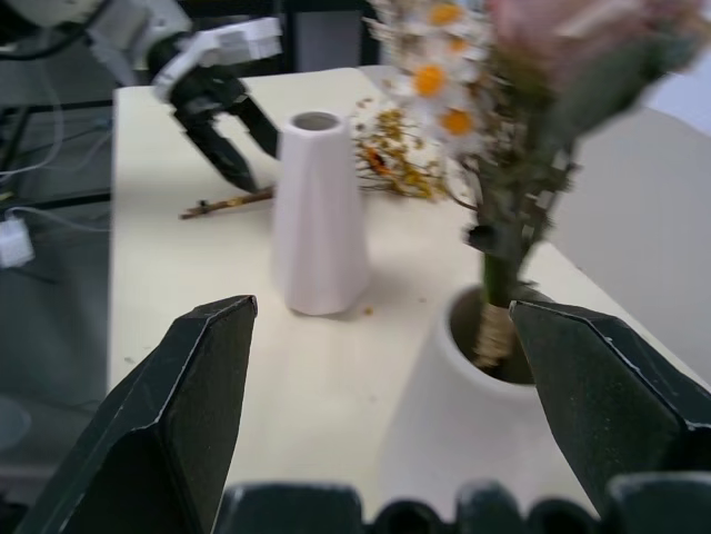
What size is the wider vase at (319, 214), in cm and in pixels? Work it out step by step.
Actual span ≈ 14.6 cm
Edges: (315, 111), (323, 314)
Apparent span = √((323 − 315)² + (314 − 111)²) = 203 px
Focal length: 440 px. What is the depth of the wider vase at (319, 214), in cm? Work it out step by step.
Depth = focal length × actual span / apparent span = 440 × 14.6 / 203 = 31.6 cm
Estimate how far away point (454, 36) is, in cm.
12.1
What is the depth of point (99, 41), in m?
0.329
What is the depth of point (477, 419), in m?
0.163
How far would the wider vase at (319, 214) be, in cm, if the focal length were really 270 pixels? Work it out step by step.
Depth = focal length × actual span / apparent span = 270 × 14.6 / 203 = 19.4 cm
